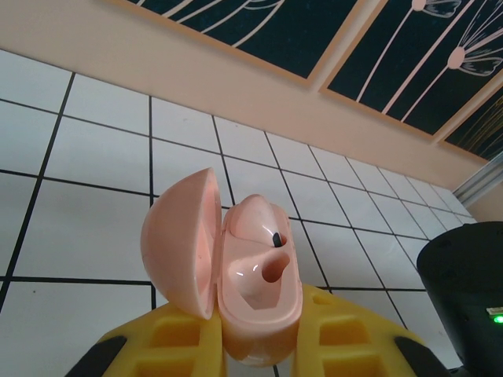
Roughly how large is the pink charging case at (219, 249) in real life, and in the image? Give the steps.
Real span ~ 4.3 cm
Opposite edges: (160, 197), (298, 319)
Apparent span = sqrt((298 - 160)**2 + (319 - 197)**2) = 184 px
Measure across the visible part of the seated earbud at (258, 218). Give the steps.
Real span ~ 1.3 cm
Opposite edges: (253, 241), (264, 198)
Apparent span = sqrt((264 - 253)**2 + (241 - 198)**2) = 44 px
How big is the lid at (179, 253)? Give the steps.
Real span ~ 3.2 cm
Opposite edges: (177, 307), (183, 179)
Apparent span = sqrt((183 - 177)**2 + (307 - 179)**2) = 128 px
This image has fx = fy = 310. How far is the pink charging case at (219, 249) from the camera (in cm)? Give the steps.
Distance = focal length * real span / apparent span = 310 * 4.3 / 184 = 7.2 cm
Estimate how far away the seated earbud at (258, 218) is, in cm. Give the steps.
Distance = focal length * real span / apparent span = 310 * 1.3 / 44 = 9.2 cm
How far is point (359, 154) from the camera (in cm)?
65.3
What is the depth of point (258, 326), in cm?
6.6
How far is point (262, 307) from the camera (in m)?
0.07
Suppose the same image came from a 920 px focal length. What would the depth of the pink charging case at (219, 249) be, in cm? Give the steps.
Distance = focal length * real span / apparent span = 920 * 4.3 / 184 = 21.5 cm
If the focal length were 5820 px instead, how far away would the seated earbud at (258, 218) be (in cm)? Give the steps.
Distance = focal length * real span / apparent span = 5820 * 1.3 / 44 = 172.0 cm
